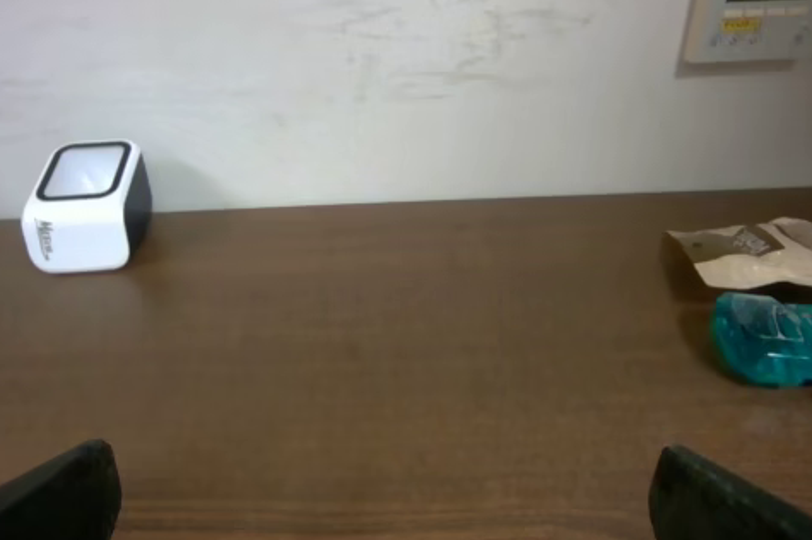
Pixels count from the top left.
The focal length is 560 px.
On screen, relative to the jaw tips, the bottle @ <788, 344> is higher.
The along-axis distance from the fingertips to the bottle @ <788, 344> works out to 0.216m.
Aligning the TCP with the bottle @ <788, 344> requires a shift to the right.
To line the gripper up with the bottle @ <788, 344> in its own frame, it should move 0.246m to the right and 0.110m down.
